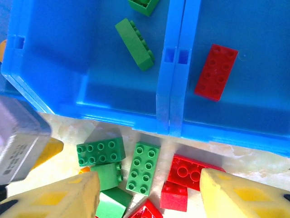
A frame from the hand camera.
1. Gripper frame: the red brick at x=216, y=71's up/down offset from the tool axis, in mm? Number only. Use signs: + is down.
-24
2. How far should the end effector advance along its axis to be level with the green brick at x=143, y=169, in mm? Number only.
105
3. how far left or right do the fingers have to go to be in line with the red brick at x=216, y=71
Measure in mm. Number only. Use signs: + is left.
-84
4. What's the forward offset of the red brick at x=216, y=71 from the fingertips along the tool axis, in mm? Number only.
143
5. How far must the arm move sideways so the gripper is aligned with the green brick at x=143, y=169, in mm? Number only. Count left as positive.
+6
